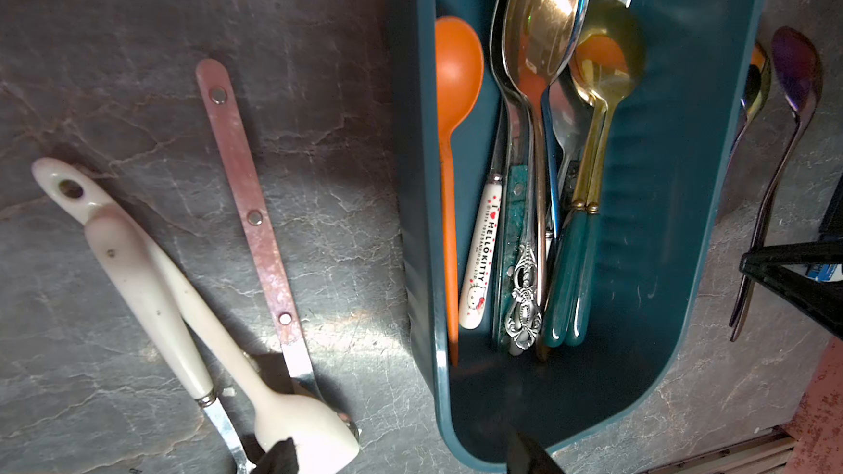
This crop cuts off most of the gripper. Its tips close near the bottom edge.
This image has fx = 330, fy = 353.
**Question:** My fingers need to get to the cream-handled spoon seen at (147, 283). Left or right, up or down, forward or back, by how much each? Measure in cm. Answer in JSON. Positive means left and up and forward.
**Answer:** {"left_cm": 10, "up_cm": 3, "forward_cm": 5}

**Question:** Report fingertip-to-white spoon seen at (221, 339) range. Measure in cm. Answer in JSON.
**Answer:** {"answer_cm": 10}

